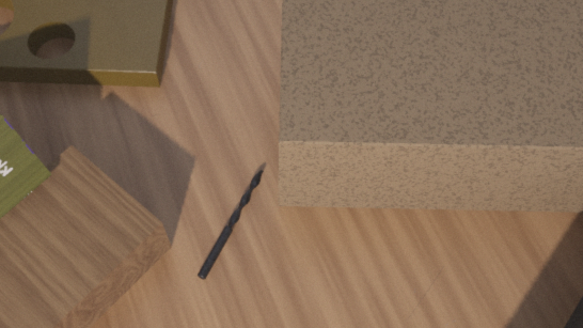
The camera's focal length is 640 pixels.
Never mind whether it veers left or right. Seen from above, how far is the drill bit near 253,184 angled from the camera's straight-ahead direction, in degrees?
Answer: 23
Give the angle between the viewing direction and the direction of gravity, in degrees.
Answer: 29
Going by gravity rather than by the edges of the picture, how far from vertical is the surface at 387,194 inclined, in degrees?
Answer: 0
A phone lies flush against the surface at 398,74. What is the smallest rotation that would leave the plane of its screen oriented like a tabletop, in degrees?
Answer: 0
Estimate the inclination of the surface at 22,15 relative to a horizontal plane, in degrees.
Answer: 0
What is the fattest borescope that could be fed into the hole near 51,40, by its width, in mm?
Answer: 25
